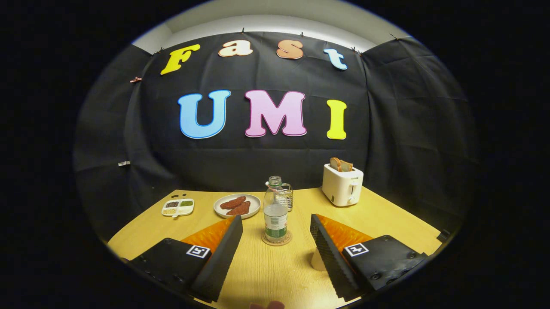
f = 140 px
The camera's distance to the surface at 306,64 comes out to 714 mm.
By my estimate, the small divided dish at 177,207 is 468 mm from the camera.
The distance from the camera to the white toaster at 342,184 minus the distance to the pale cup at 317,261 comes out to 277 mm.
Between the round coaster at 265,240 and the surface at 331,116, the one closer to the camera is the round coaster at 265,240.
